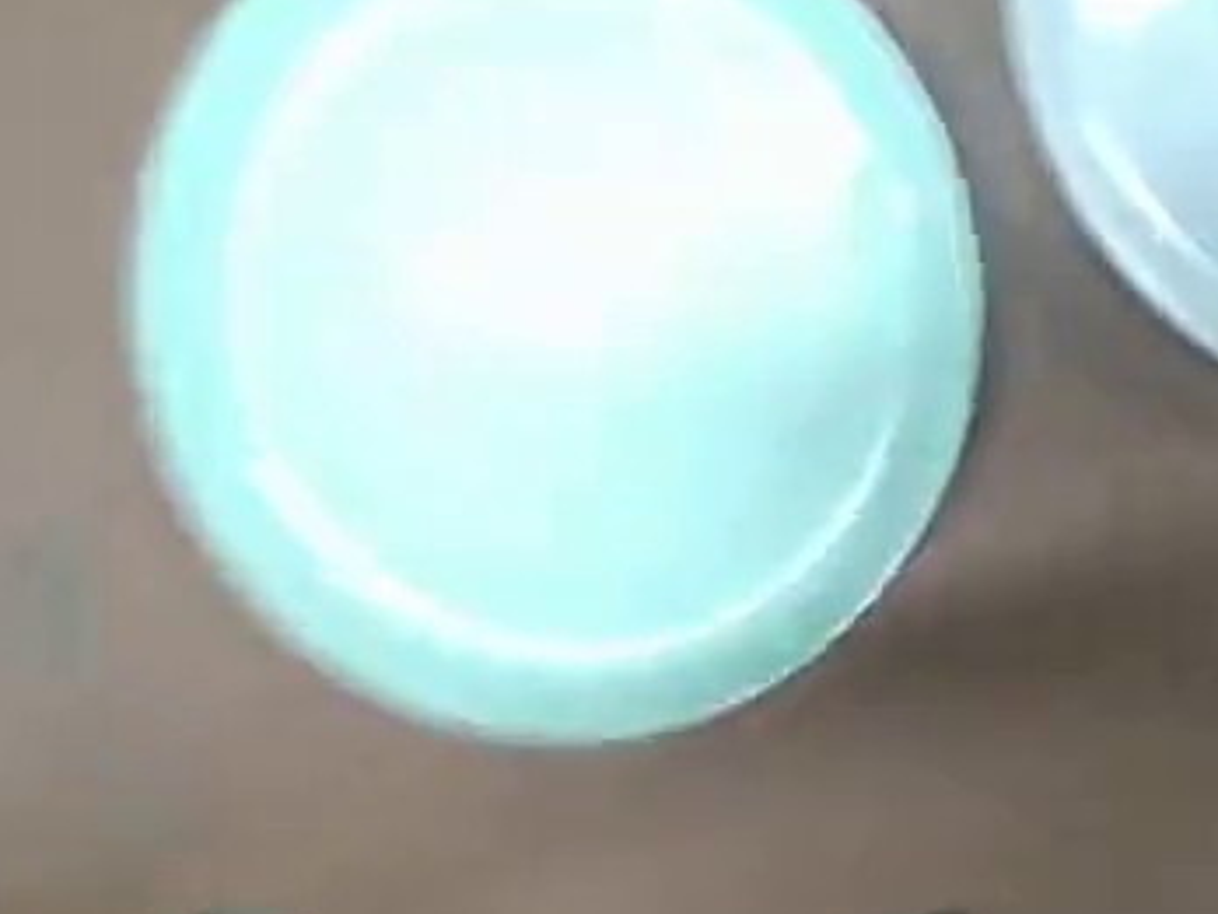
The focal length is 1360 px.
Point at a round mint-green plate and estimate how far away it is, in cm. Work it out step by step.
Pixel: (554, 306)
Edges: (127, 302), (981, 302)
Size in pixels = 981 - 127 = 854 px
Physical size ≈ 19.1 cm
Distance = focal length · physical size / size in pixels = 1360 · 19.1 / 854 = 30.4 cm
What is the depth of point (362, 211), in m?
0.307
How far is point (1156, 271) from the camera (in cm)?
26.7
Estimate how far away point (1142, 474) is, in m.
0.286
